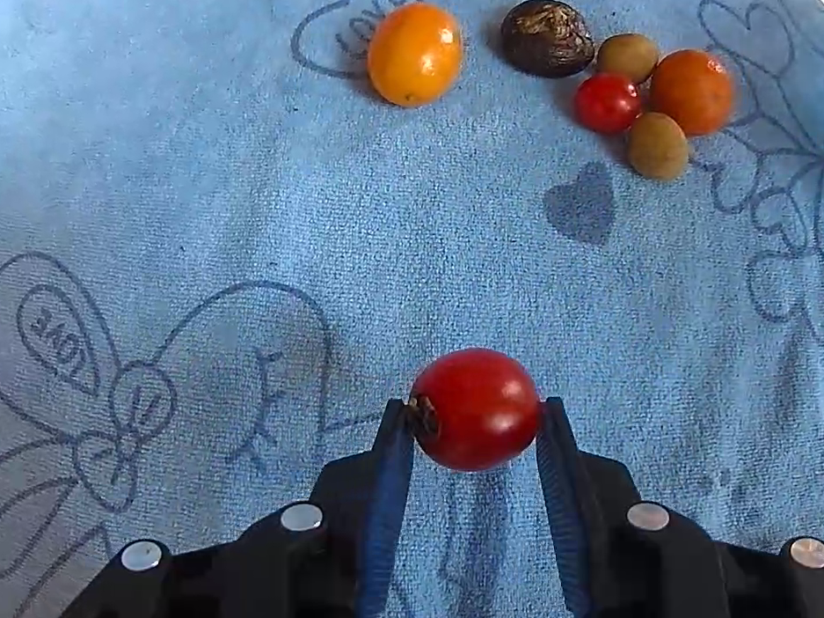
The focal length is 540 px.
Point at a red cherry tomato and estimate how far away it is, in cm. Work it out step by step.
Location: (477, 404)
Edge pixels: (415, 418), (538, 400)
Size in the image = √((538 - 415)² + (418 - 400)²) = 124 px
Physical size ≈ 2.7 cm
Depth = focal length × physical size / size in the image = 540 × 2.7 / 124 = 11.8 cm
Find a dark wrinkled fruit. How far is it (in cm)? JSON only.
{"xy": [545, 39], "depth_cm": 21.1}
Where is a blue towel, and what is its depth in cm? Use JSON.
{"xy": [115, 257], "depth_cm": 16.7}
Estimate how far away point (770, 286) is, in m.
0.214
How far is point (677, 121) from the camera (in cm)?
21.8
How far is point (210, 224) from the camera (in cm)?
17.9
